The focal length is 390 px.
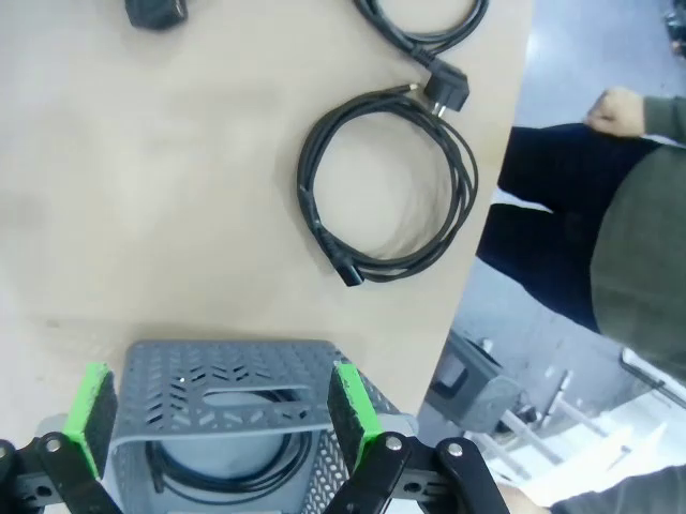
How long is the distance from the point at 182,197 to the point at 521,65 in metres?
0.35

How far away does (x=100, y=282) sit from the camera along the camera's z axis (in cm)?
26.4

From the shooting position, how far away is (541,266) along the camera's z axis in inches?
24.60

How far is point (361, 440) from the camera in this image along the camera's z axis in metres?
0.10

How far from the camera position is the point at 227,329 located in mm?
320

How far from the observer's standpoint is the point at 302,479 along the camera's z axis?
1.367ft

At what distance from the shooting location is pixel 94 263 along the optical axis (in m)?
0.26

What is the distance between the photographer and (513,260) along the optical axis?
699 mm

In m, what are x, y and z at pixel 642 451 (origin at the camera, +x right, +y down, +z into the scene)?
(1.565, 0.976, 1.425)

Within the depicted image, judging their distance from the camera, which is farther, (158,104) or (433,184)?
(433,184)

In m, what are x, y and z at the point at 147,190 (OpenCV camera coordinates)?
(-0.143, -0.055, 0.258)

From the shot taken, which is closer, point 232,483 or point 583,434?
point 232,483

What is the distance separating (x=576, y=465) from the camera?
941 millimetres

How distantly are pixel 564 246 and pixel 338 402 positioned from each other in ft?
1.93

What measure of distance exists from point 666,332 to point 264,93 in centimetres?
54.9

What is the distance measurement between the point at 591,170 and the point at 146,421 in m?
0.66

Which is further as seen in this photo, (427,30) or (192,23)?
(427,30)

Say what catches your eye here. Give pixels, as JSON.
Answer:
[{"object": "coiled cable", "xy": [391, 187]}]
